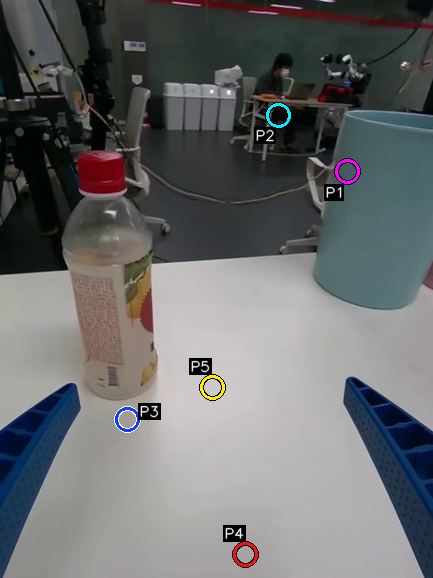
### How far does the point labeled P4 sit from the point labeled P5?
~14.0 cm

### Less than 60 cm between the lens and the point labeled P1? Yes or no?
yes

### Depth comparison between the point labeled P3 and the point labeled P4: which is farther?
the point labeled P3

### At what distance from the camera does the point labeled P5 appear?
~33.8 cm

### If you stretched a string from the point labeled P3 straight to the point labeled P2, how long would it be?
~559.1 cm

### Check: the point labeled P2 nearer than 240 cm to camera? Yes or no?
no

